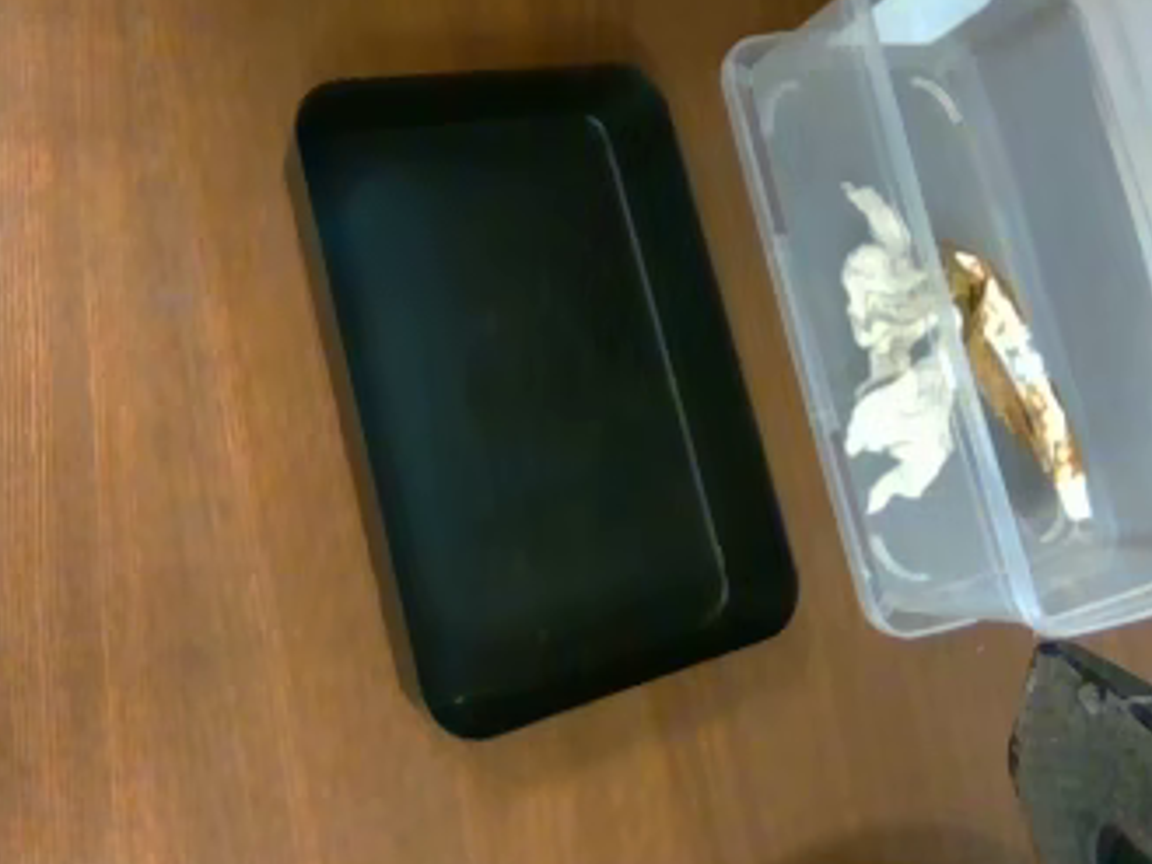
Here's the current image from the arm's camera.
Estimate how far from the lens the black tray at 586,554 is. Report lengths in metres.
roughly 0.516 metres
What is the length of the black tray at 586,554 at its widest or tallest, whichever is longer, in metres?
roughly 0.284 metres
